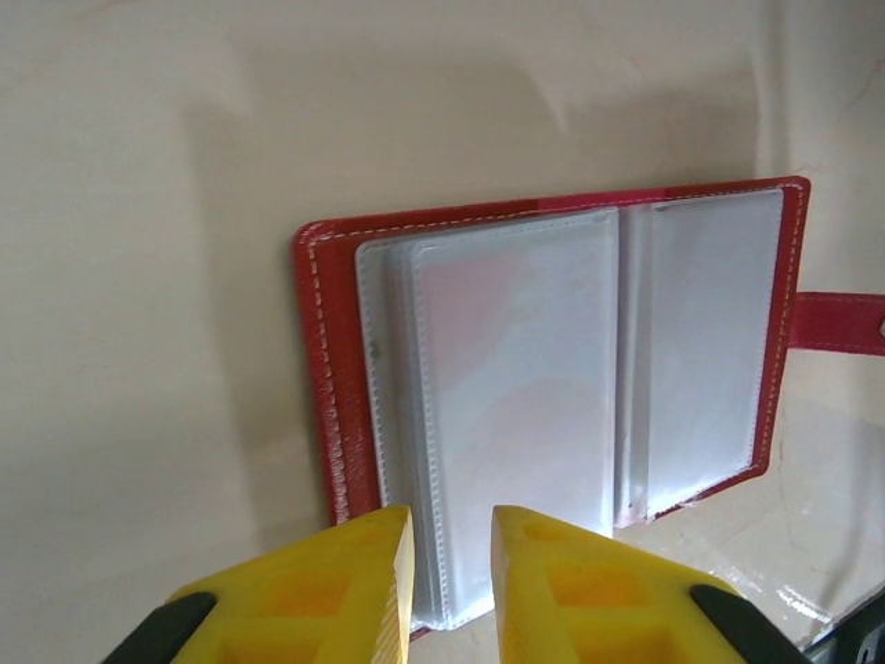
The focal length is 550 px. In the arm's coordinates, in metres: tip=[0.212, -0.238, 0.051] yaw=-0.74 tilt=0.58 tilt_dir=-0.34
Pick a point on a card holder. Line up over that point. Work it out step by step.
Card holder: pixel (553, 401)
Going straight down, the gripper lands at: (387, 471)
Error right in the image ≈ 0.041 m
Error up in the image ≈ 0.008 m
Image right, in the arm's axes = (cos(yaw), sin(yaw)) = (cos(-0.74), sin(-0.74)) = (0.738, -0.674)
Image up, in the arm's axes = (-sin(yaw), cos(yaw)) = (0.674, 0.738)
Move = error right · image right + error up · image up = 0.041 · (0.738, -0.674) + 0.008 · (0.674, 0.738) = (0.036, -0.022) m
Goal = tip + move = (0.212, -0.238) + (0.036, -0.022) = (0.248, -0.260) m
Length of the move = √(0.036² + (-0.022)²) = 0.042 m
Lined up before moving (within 0.02 m)? 0.042 ≥ 0.02, so no
